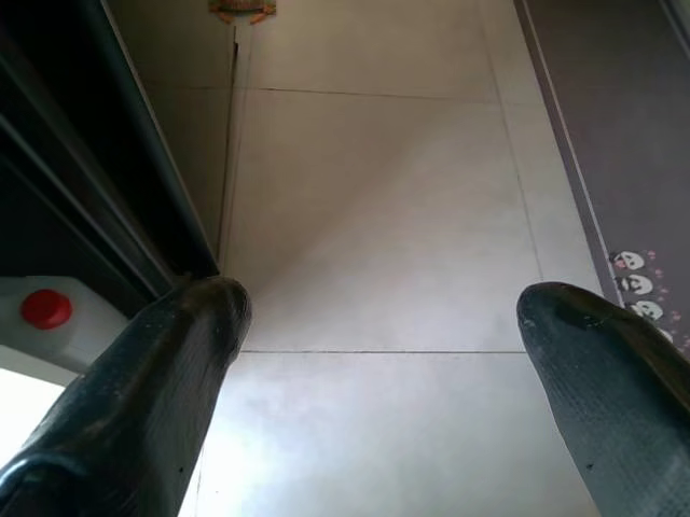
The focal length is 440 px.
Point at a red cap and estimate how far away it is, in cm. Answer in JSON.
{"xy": [49, 311], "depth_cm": 44.0}
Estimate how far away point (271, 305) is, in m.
0.773
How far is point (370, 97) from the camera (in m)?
0.979
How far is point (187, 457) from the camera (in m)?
0.071
